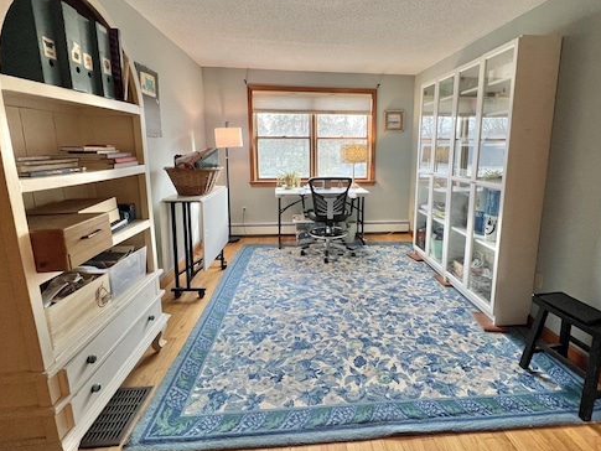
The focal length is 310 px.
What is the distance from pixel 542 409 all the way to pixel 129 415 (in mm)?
1964

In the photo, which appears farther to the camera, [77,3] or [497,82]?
[497,82]

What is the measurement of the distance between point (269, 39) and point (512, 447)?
3261 mm

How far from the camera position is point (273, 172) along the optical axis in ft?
14.2

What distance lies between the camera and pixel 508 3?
1.81 meters

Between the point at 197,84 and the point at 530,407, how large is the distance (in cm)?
423

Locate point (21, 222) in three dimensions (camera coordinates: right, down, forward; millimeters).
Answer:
(-879, -21, 1095)

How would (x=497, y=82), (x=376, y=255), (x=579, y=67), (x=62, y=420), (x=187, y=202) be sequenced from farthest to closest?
(x=376, y=255) > (x=187, y=202) > (x=497, y=82) > (x=579, y=67) > (x=62, y=420)

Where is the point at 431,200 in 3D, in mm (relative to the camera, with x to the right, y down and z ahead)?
(1370, -272, 2988)

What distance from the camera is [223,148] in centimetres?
410

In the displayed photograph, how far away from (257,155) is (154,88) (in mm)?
1752

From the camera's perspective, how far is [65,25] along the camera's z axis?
1.22m

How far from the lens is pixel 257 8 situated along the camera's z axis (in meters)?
2.09

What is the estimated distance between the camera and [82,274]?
151 cm

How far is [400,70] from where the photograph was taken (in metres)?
3.71

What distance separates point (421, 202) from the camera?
3.48 metres

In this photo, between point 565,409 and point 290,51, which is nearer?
point 565,409

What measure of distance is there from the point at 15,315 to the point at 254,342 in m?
1.24

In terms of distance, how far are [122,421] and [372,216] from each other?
139 inches

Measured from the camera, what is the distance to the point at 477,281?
2.39 m

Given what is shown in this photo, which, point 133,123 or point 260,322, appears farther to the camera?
point 260,322

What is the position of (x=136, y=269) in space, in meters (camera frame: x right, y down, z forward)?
(-0.88, 0.23, 1.83)

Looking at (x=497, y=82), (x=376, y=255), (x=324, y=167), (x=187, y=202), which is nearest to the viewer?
(x=497, y=82)
